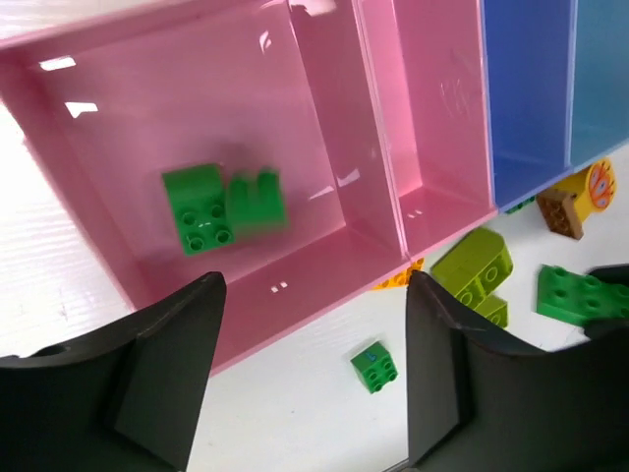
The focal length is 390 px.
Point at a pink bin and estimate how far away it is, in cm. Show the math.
Position in the image: (144, 92)
Edge pixels: (72, 215), (485, 114)
Size in pixels = sqrt((485 - 72)**2 + (215 - 114)**2) = 425 px
Real size ~ 22.4 cm
Distance = focal length * real size / size in pixels = 390 * 22.4 / 425 = 20.6 cm
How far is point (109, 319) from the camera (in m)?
0.244
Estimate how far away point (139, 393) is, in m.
0.081
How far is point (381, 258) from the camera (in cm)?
24.5
